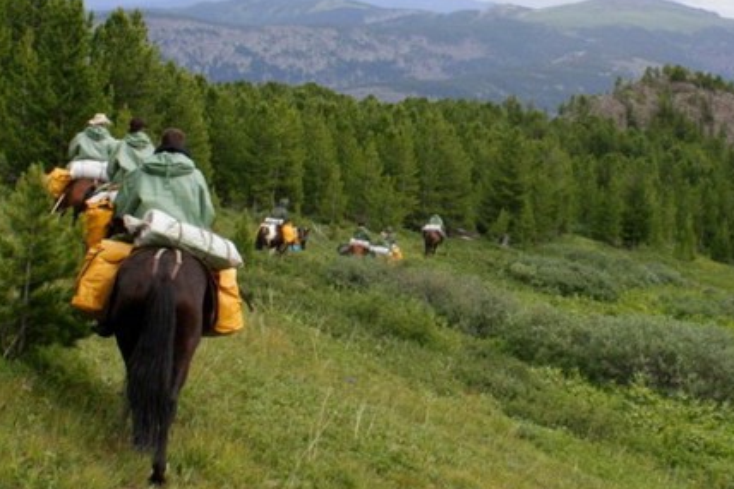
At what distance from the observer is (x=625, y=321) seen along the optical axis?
25771 millimetres

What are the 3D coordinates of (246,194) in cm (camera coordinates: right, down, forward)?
(-738, -318, 5416)

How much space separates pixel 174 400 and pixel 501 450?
762cm

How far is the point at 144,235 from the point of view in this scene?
25.6 ft

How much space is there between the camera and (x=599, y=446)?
16609 millimetres

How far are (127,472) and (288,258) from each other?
2218 cm

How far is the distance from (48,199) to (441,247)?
44653 millimetres

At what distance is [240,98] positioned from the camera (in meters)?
65.0

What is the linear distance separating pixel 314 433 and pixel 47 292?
3747 millimetres

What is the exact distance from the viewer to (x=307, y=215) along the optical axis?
5949 centimetres

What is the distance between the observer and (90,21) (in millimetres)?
30238

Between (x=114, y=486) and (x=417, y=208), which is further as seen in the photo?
(x=417, y=208)

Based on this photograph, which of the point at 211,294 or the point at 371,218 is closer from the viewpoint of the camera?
the point at 211,294

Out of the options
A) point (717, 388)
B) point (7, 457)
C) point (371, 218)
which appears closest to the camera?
point (7, 457)

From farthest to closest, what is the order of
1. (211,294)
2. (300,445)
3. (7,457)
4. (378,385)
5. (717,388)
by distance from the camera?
1. (717,388)
2. (378,385)
3. (300,445)
4. (211,294)
5. (7,457)

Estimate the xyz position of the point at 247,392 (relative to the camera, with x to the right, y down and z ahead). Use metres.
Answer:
(-1.51, 1.90, 11.60)

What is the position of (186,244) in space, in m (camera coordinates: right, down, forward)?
(-1.57, -0.02, 7.78)

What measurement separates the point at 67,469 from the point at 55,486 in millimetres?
283

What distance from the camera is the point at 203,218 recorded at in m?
8.28

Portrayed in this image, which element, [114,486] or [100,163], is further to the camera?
[100,163]

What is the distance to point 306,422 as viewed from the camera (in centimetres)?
1106

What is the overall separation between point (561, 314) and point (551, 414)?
9407 mm

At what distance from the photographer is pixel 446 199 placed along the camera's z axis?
209ft
